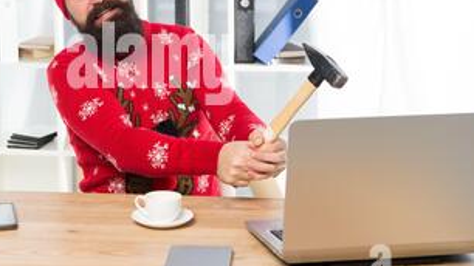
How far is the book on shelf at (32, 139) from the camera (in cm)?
371.3
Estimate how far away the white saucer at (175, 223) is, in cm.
200.1
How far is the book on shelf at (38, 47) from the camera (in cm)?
369.9
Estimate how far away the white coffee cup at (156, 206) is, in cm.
198.8
